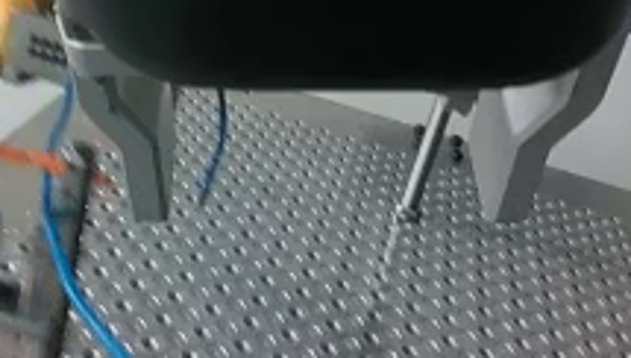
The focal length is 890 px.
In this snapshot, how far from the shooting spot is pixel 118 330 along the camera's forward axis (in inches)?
16.30

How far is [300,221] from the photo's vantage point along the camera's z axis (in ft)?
1.800

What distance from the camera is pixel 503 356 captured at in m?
0.483

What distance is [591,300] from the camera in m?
0.562

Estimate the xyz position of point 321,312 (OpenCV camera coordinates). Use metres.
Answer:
(0.003, 0.070, 0.475)

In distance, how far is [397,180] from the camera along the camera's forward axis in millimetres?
640

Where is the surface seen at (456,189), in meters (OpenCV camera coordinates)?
(0.101, 0.007, 0.654)

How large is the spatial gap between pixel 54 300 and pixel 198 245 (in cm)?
28.1

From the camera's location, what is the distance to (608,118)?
3.886 ft

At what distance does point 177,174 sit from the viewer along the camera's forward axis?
1.827 feet

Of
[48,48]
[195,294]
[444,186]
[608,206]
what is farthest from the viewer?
[608,206]

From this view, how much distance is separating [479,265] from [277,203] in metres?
0.131

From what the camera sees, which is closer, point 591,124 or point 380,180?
point 380,180

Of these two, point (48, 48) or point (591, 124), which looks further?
point (591, 124)

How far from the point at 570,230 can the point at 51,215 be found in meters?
0.502

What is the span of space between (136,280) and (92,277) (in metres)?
0.023

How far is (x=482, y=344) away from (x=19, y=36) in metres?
0.305

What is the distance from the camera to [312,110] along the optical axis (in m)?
0.711

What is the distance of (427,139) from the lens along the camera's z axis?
570mm

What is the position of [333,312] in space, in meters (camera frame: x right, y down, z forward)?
(0.009, 0.070, 0.475)

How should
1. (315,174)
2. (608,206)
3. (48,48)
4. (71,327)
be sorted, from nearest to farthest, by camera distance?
(48,48), (71,327), (315,174), (608,206)

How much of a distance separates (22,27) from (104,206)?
9.03 inches
